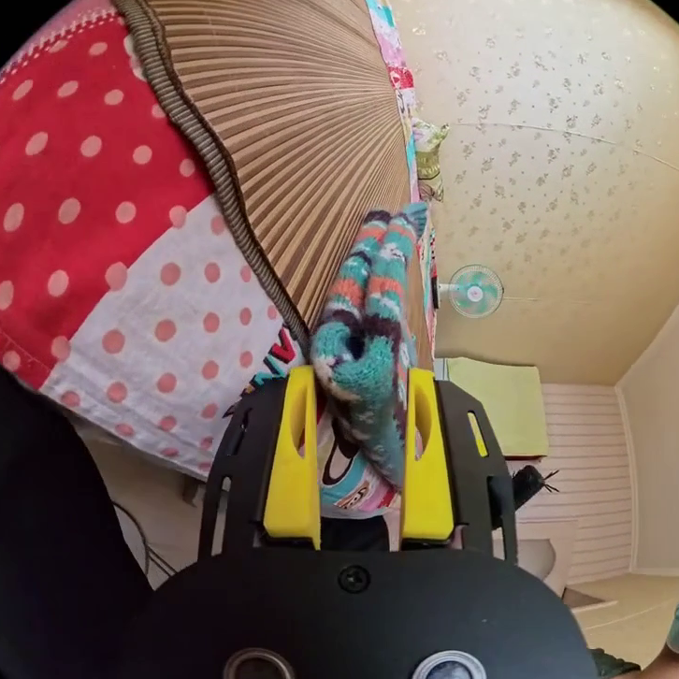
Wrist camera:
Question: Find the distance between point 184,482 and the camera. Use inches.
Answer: 31.6 inches.

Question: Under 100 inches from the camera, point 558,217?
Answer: Yes.

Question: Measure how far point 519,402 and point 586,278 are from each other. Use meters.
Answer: 1.604 meters.

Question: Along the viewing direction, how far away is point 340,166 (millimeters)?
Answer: 293 millimeters.

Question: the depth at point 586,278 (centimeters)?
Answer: 174.1 centimeters.

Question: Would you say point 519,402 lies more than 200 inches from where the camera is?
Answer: No.

